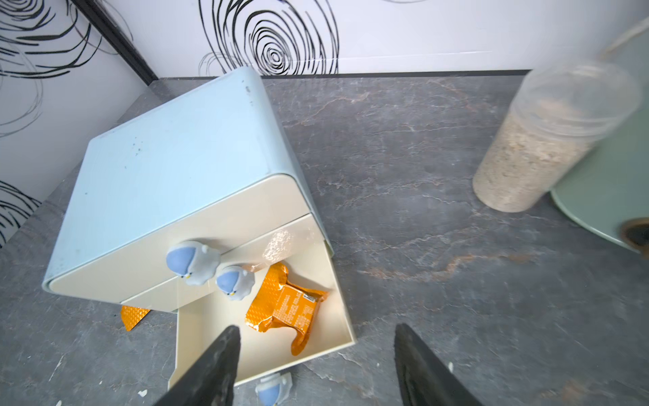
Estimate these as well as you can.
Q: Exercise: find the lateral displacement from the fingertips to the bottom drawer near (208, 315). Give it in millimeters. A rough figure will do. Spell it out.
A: one hundred thirty millimetres left
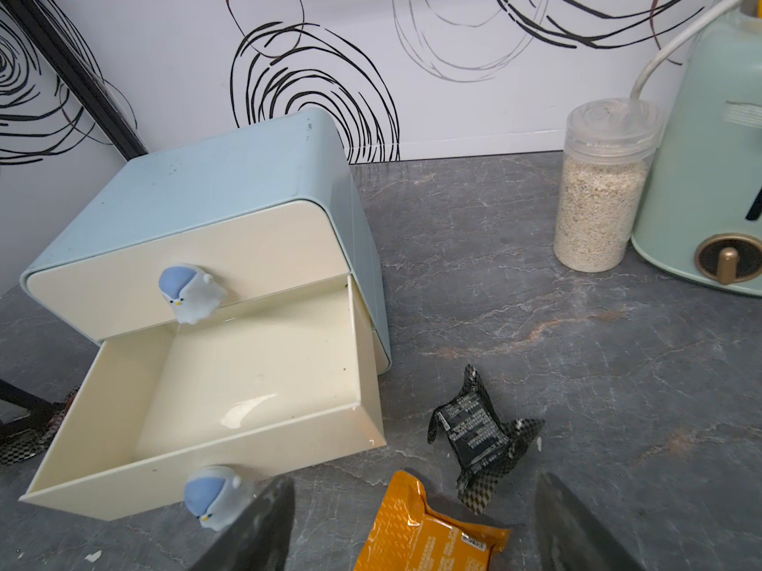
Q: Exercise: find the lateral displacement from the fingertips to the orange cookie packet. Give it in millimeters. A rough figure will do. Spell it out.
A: four millimetres right
